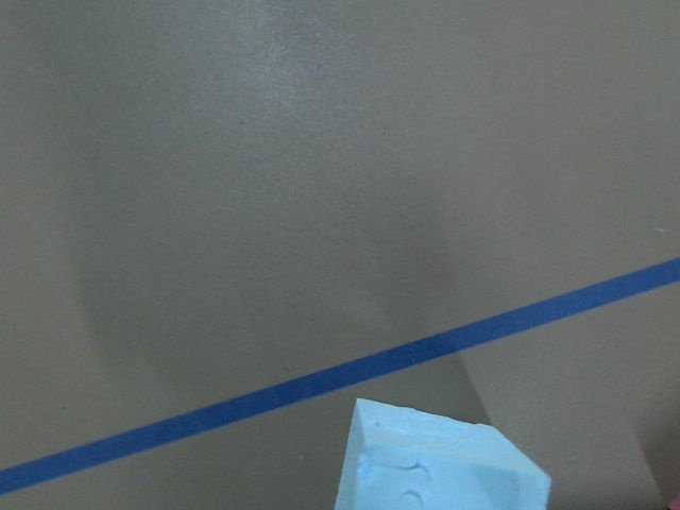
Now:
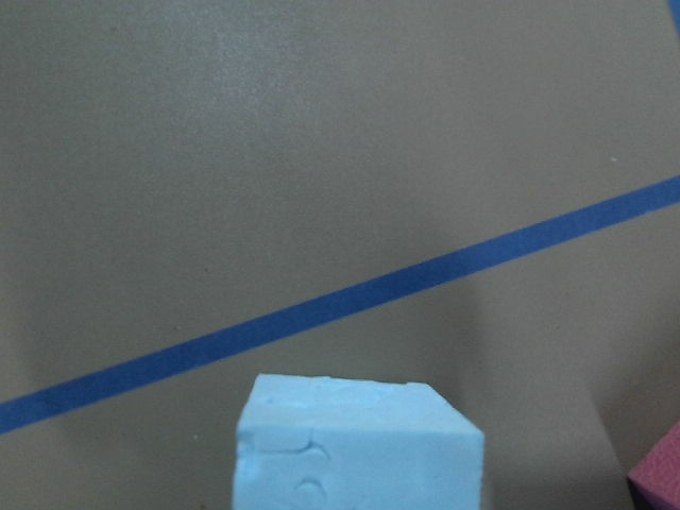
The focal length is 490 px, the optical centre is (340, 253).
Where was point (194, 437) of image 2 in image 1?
[301, 457]
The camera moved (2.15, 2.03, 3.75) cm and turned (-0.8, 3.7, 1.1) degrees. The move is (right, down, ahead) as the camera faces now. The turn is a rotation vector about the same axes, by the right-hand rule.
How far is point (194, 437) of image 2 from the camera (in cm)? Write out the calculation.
Same point in image 1: (301, 457)
Lens distortion: small
Corrected for the turn = (301, 457) rotated by (0.8, -3.7, -1.1) degrees = (273, 451)
Disparity in x = 273 - 194 = 79 px
Pixels from centre = 273 - 340 = -67 px
Depth = (focal length * move right - pixels from centre * move ahead) / disparity = (490 * 2.15 - (-67) * 3.75) / 79 = (1053.5 - (-251.25)) / 79 = 1304.75 / 79 = 16.5 cm
